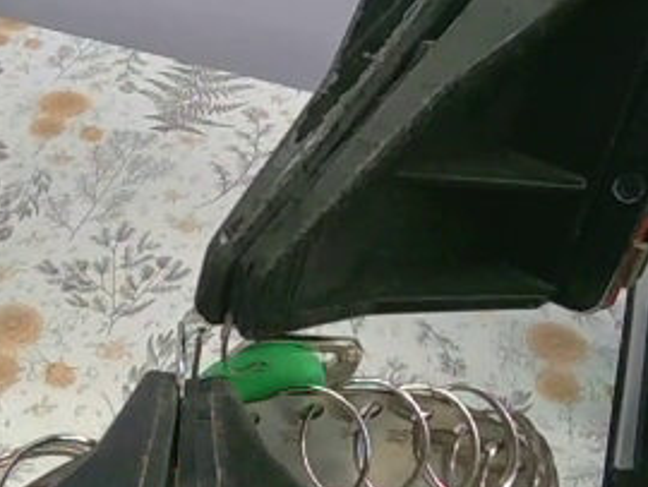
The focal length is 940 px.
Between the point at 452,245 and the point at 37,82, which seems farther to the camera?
the point at 37,82

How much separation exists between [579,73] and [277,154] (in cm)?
6.5

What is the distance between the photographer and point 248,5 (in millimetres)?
885

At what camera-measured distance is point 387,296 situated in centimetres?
16.2

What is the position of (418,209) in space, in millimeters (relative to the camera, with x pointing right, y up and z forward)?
(16, 6, 162)

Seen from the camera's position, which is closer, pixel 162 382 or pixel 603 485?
pixel 162 382

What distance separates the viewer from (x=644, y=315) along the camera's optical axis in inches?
26.14

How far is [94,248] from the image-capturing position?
65.2 cm

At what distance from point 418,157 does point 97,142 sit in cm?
64.3

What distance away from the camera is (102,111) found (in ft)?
2.614

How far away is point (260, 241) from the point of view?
0.136 m

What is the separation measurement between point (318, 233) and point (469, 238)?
0.051 metres

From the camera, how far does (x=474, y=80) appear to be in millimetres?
151

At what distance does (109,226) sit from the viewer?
674mm

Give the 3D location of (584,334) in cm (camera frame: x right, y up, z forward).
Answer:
(17.2, -6.1, 64.8)

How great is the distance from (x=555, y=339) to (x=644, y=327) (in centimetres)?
6.3

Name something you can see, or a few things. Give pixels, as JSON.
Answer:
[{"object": "keyring", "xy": [418, 445]}, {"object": "small green key", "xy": [265, 373]}]

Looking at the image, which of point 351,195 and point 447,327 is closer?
point 351,195
